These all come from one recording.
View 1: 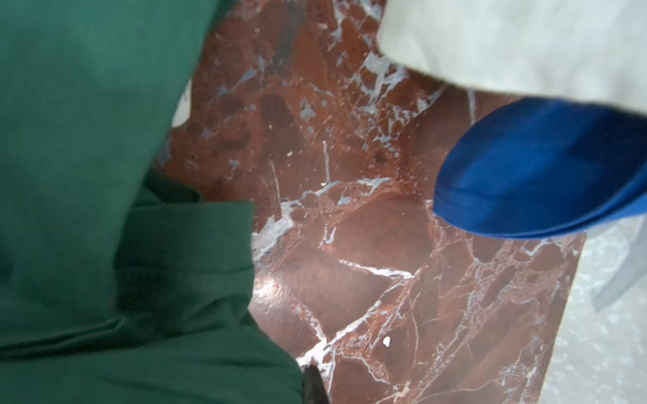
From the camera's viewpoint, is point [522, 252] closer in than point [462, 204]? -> No.
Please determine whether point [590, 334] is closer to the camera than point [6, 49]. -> No.
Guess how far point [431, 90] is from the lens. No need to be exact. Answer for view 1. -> Depth: 16 centimetres.
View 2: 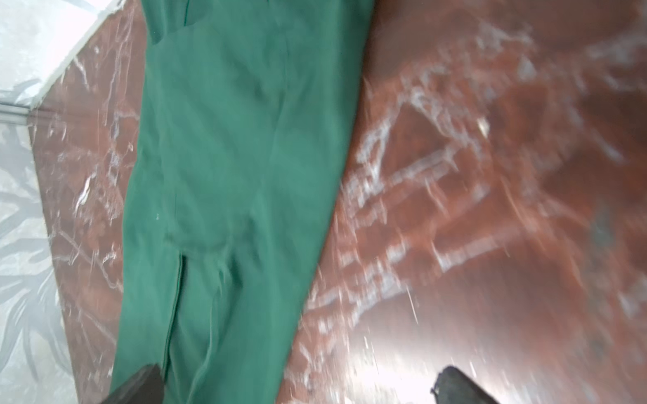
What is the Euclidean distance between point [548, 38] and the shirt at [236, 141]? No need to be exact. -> Around 21 centimetres, point to point.
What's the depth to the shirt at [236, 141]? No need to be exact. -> The shirt at [236, 141] sits about 24 centimetres away.
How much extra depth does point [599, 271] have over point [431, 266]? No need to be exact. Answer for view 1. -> 11 centimetres more distance.
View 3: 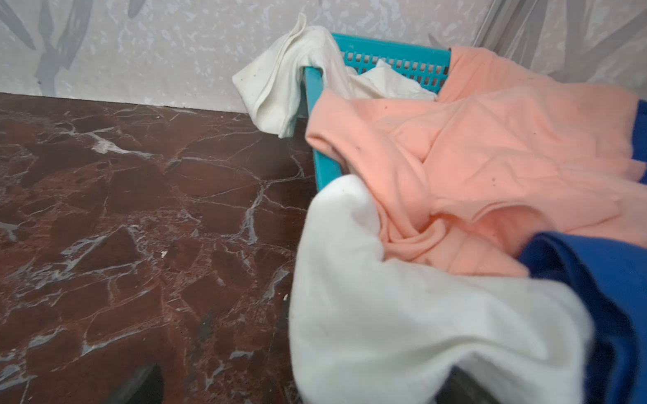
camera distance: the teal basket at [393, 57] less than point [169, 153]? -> No.
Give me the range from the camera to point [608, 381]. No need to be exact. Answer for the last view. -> Roughly 8 centimetres from the viewpoint.
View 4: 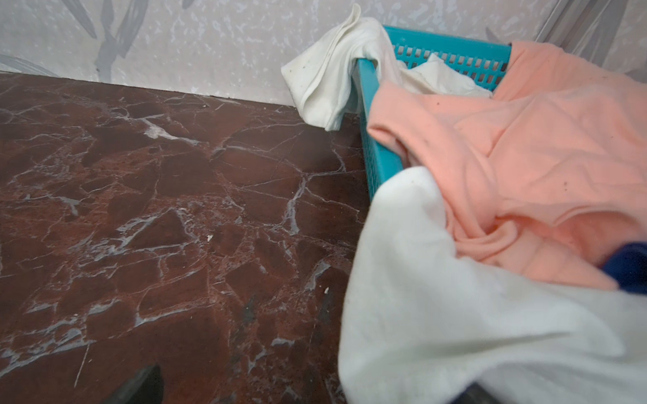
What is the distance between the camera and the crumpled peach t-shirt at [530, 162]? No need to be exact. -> 19 centimetres from the camera.
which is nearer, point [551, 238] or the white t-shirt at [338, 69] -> The closer one is point [551, 238].
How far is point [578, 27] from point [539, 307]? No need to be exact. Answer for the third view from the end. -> ~13 centimetres
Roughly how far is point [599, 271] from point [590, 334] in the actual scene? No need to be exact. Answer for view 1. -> Roughly 7 centimetres.
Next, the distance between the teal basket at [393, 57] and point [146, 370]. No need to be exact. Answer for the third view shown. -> Somewhere around 39 centimetres.
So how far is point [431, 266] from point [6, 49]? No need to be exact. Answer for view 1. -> About 22 centimetres.
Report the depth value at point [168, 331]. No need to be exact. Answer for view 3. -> I'd estimate 17 centimetres.
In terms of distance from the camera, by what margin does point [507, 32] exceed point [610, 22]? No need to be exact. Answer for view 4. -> About 6 centimetres.
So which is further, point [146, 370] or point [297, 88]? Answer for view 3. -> The farther one is point [297, 88].
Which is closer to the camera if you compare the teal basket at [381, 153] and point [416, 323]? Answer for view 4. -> I'd say point [416, 323].
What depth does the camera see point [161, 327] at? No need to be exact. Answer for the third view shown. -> The depth is 17 centimetres.
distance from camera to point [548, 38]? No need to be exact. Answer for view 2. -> Depth: 15 centimetres.
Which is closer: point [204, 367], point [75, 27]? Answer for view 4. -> Point [204, 367] is in front.
